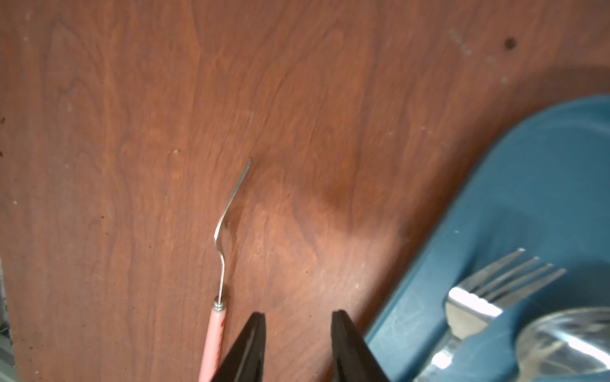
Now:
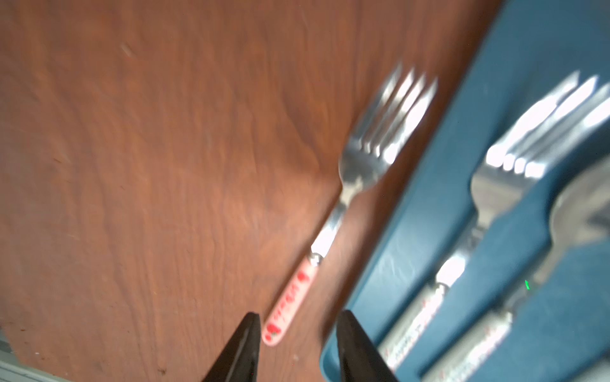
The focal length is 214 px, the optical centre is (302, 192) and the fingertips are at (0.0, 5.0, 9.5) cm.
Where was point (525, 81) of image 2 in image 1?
[489, 233]
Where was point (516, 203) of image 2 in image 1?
[485, 329]
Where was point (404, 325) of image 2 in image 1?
out of view
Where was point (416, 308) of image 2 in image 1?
out of view
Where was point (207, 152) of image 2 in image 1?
[224, 236]
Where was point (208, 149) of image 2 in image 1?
[225, 235]
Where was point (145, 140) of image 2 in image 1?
[176, 215]
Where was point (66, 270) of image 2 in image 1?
[85, 303]
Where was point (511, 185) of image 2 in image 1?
[477, 316]
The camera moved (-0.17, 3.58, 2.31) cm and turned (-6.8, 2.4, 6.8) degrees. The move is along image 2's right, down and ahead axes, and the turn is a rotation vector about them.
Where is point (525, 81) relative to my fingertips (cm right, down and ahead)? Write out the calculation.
Same point in image 1: (489, 233)
Lens distortion: small, but non-square pixels can throw off triangulation
Estimated depth ≈ 8.3 cm
Right of the camera ≈ 8.7 cm
Down from the camera ≈ -4.1 cm
From the fingertips = (right, down, depth) - fingertips = (8.7, -4.1, 8.3) - (0.0, 5.0, 9.5) = (8.7, -9.1, -1.2) cm
Between the fingers? no
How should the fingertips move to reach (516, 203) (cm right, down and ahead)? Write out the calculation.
Same point in image 1: (485, 329)
Lens distortion: small, but non-square pixels can throw off triangulation
Estimated depth ≈ 10.1 cm
Right of the camera = (x - centre x) * depth / focal length = (516 - 302) * 10.1 / 214 = 10.1 cm
Down from the camera = (y - centre y) * depth / focal length = (203 - 192) * 10.1 / 214 = 0.5 cm
From the fingertips = (right, down, depth) - fingertips = (10.1, 0.5, 10.1) - (0.0, 5.0, 9.5) = (10.1, -4.5, 0.6) cm
Between the fingers? no
